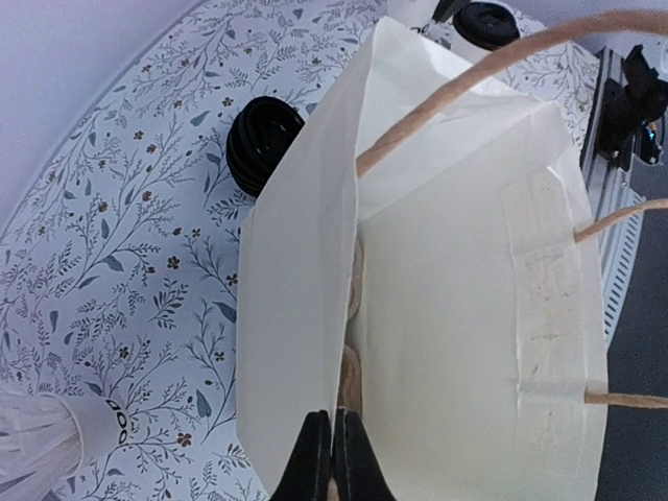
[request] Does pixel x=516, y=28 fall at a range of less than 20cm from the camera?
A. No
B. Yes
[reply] A
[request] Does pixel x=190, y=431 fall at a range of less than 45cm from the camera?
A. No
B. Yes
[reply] B
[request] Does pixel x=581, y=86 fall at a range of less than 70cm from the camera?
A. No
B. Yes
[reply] B
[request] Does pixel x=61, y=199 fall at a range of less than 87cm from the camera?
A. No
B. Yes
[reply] B
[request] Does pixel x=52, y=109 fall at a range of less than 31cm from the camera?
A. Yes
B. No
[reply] B
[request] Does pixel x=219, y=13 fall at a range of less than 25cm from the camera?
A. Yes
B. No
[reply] B
